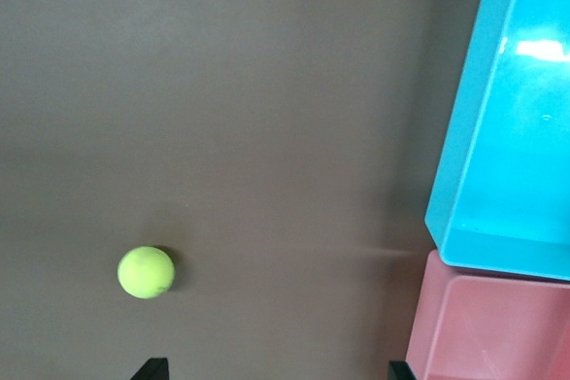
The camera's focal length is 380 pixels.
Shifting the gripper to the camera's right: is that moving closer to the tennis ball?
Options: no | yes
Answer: no
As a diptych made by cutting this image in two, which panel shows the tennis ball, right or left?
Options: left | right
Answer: left
